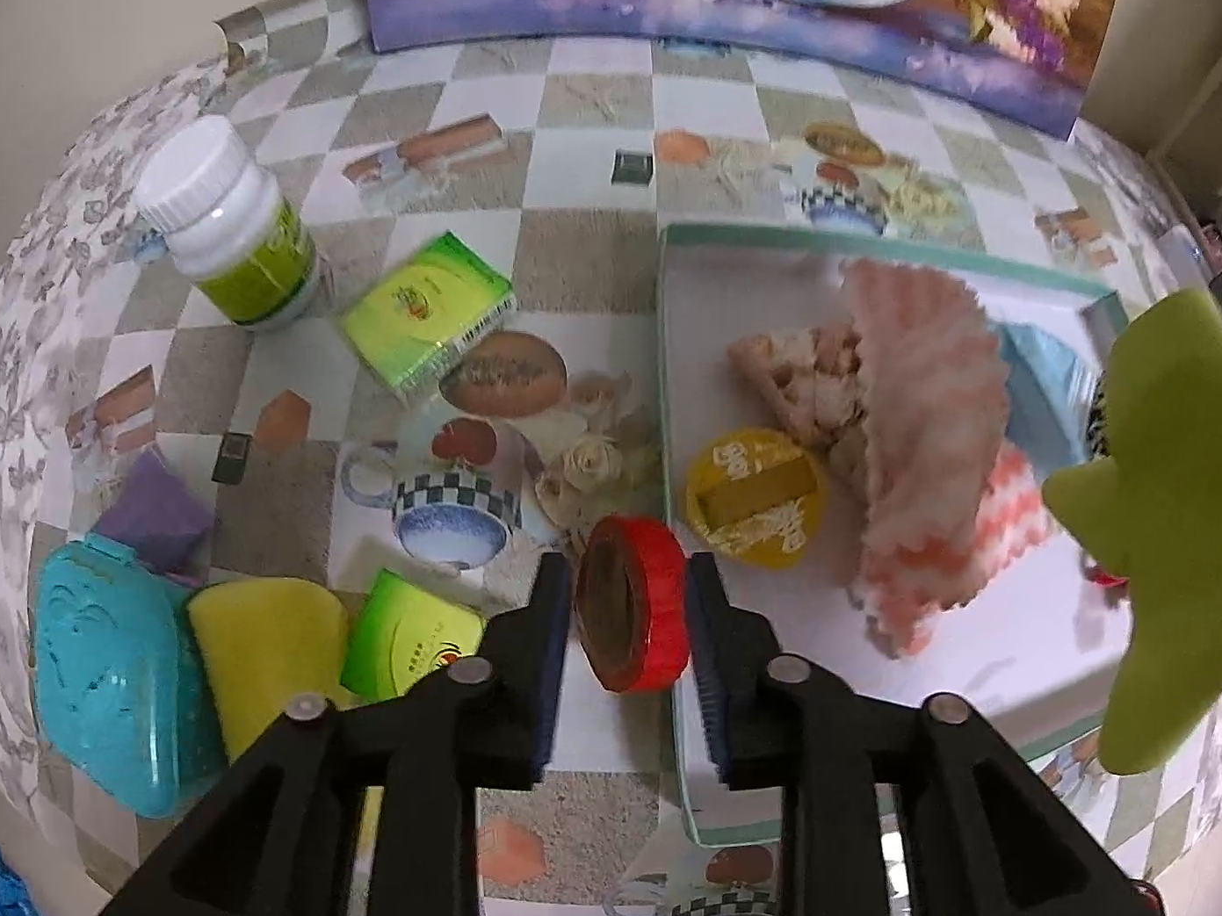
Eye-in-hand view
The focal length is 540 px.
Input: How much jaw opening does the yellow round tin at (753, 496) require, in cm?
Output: 5.2 cm
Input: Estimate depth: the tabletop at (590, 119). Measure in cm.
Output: The tabletop at (590, 119) sits about 27.2 cm away.
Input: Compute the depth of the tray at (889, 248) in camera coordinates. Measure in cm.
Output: The tray at (889, 248) sits about 22.1 cm away.
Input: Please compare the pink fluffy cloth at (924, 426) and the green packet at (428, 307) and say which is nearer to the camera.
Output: The pink fluffy cloth is nearer.
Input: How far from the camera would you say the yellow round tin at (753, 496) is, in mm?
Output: Estimated at 182 mm.
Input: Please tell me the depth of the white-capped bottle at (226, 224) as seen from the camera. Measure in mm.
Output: Roughly 157 mm.
